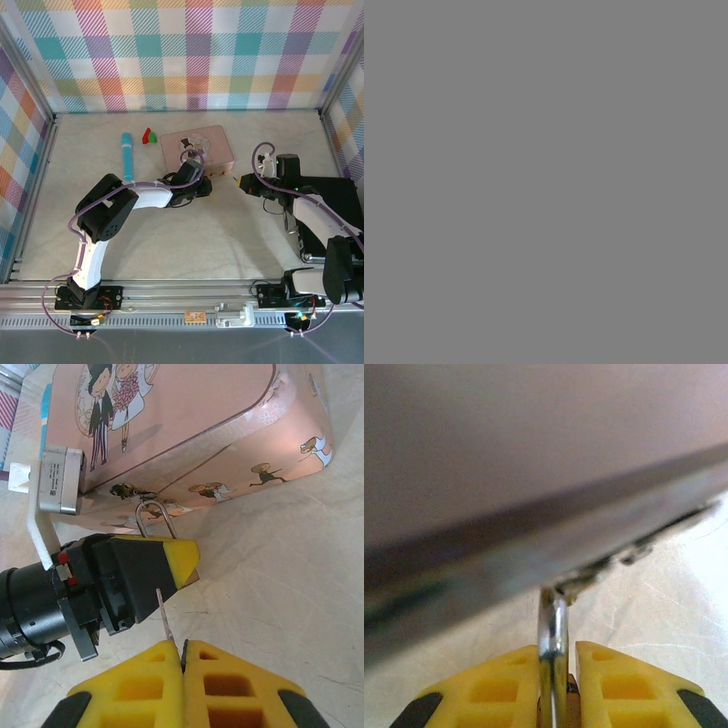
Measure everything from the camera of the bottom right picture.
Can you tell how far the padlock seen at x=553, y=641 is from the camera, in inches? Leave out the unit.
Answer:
3
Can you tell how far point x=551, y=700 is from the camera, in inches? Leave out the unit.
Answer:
3
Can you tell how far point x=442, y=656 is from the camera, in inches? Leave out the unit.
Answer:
3
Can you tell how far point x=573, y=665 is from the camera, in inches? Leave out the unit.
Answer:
4
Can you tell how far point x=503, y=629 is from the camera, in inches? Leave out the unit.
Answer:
4
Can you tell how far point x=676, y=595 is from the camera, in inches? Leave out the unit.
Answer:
6
